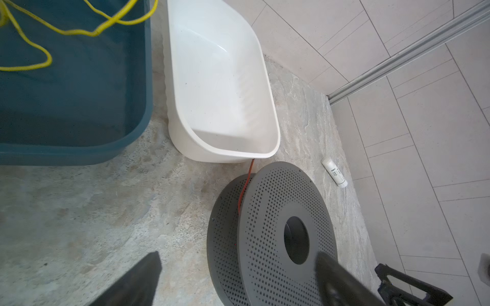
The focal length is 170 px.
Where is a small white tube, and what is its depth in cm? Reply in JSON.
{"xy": [332, 169], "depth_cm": 46.4}
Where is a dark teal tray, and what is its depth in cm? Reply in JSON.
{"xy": [75, 107], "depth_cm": 16.8}
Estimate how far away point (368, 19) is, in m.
0.433
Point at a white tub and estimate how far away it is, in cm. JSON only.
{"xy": [223, 125], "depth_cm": 28.7}
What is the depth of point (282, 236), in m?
0.210
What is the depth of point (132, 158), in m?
0.191
